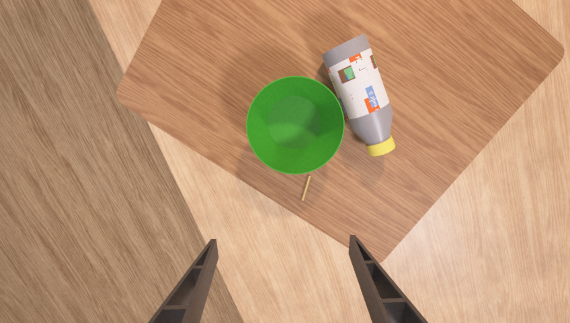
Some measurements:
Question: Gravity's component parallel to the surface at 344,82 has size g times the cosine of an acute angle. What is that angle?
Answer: 48°

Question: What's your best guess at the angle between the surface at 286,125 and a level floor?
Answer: 0°

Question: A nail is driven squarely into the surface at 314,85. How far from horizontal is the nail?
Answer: 21°

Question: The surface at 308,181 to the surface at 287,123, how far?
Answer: 79 millimeters

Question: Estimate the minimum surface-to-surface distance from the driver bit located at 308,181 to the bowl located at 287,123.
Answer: 36 millimeters

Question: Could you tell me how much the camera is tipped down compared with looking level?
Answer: 76°

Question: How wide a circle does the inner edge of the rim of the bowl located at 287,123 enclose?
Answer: 100 millimeters

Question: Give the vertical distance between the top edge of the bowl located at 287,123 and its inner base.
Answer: 43 millimeters

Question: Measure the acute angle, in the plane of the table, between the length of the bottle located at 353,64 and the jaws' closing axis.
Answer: 67°

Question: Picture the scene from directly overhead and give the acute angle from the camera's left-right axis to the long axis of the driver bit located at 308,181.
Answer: 75°

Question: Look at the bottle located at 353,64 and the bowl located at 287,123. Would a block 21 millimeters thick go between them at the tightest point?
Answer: no

